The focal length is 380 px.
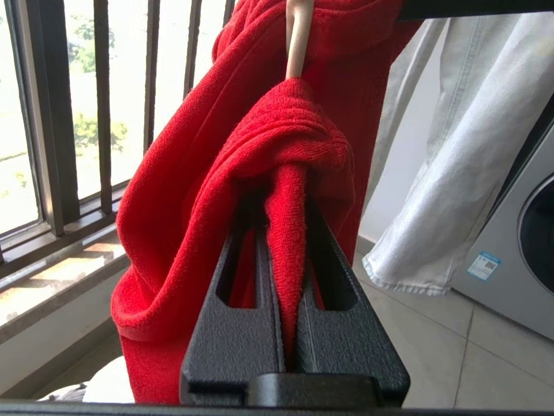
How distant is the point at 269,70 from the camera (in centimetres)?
13.0

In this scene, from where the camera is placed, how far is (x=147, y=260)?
141 millimetres

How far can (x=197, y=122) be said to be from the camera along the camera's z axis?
0.424 ft

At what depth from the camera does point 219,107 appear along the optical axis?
13.0 cm

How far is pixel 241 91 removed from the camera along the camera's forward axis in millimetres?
130

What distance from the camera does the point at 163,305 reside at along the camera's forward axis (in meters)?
0.120
